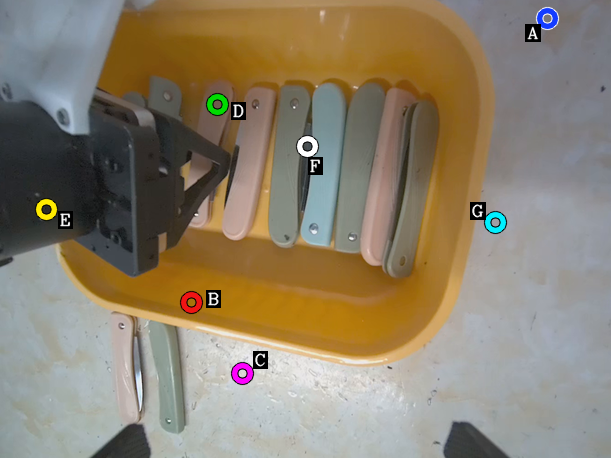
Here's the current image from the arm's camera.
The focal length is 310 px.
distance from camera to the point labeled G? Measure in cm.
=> 19.7
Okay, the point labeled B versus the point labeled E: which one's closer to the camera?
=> point labeled E
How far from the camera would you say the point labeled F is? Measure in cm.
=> 21.0
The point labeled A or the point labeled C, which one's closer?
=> point labeled A
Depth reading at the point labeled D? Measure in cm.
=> 21.9
